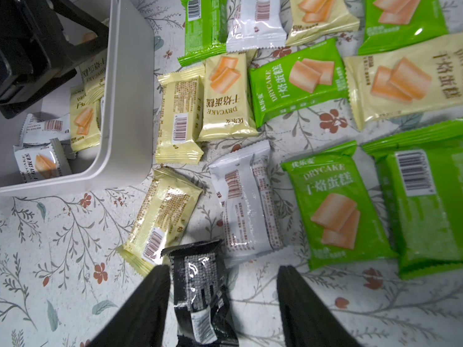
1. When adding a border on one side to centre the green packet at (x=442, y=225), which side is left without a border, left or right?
left
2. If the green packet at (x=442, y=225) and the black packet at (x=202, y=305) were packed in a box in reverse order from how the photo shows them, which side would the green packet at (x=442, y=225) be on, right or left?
left
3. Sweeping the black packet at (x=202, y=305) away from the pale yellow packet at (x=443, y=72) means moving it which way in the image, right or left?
left
